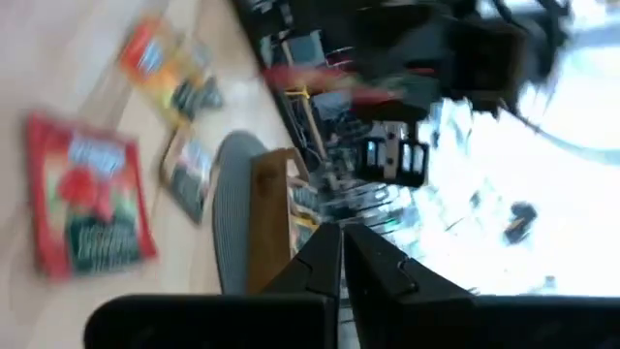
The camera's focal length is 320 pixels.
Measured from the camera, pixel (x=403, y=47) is 0.2 m away.
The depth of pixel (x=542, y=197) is 1.9 m.
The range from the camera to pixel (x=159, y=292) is 0.2 m.
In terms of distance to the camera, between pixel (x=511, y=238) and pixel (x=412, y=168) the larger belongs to pixel (x=511, y=238).
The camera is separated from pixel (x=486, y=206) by 2.0 m.
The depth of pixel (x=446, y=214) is 2.0 m.
